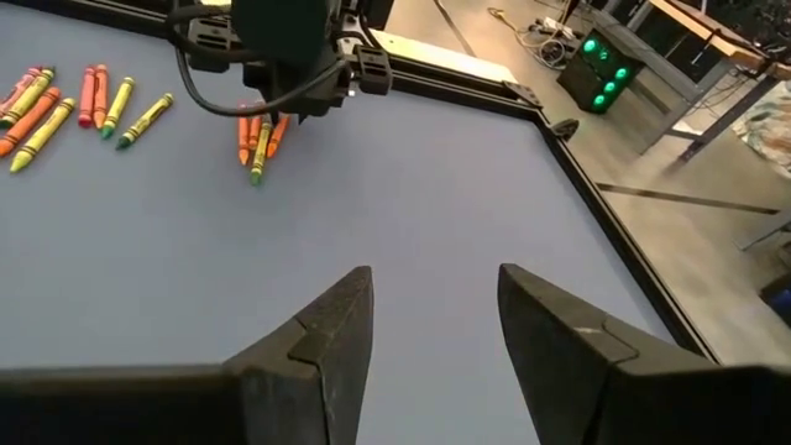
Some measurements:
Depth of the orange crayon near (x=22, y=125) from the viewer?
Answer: ~12.3 in
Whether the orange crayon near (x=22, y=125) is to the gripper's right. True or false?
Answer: false
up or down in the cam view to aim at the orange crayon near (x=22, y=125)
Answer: up
